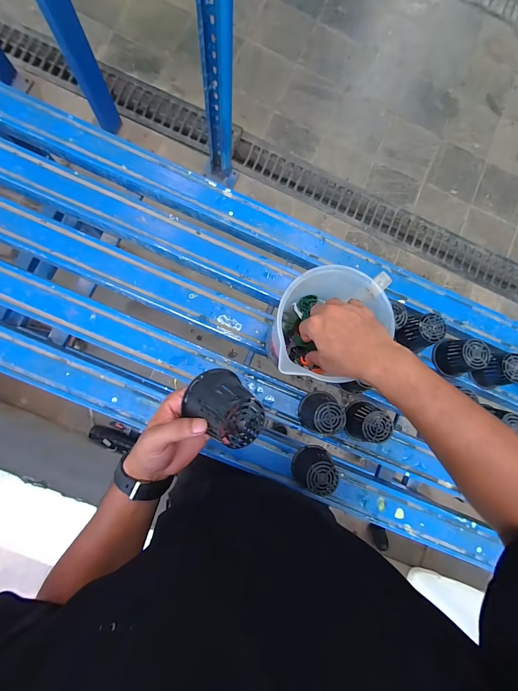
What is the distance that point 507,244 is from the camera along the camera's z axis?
158.6 centimetres

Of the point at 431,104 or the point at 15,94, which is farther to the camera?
the point at 431,104

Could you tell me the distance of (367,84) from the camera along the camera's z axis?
1.586m

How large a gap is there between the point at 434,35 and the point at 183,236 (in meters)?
2.145

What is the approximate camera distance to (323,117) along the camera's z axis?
156.2 cm

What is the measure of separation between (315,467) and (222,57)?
1181mm

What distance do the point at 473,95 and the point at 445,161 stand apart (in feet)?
1.468

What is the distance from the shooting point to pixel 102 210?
22.11 inches

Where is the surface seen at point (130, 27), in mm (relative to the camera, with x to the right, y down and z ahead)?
(-649, -1597, 1485)

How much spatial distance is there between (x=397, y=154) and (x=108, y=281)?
173.5cm

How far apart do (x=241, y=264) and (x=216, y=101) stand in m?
0.933

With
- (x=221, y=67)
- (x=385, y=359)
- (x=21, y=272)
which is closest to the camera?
(x=385, y=359)

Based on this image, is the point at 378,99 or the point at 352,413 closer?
the point at 352,413

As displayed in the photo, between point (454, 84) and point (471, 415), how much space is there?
2.219 meters

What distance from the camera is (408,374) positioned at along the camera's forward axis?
299 millimetres

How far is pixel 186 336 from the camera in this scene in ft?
4.554

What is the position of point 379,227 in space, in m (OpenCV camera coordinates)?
(0.634, -0.621, 1.548)

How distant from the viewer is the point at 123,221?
1.858 ft

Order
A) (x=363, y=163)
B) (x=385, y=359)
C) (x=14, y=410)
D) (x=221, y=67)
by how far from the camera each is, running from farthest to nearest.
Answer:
1. (x=363, y=163)
2. (x=14, y=410)
3. (x=221, y=67)
4. (x=385, y=359)

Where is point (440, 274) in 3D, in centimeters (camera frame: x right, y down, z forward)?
(93.6, -36.8, 152.6)

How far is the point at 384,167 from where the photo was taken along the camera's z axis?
151.5 centimetres

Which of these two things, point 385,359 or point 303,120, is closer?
point 385,359

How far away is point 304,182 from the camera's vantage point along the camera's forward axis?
5.008 ft
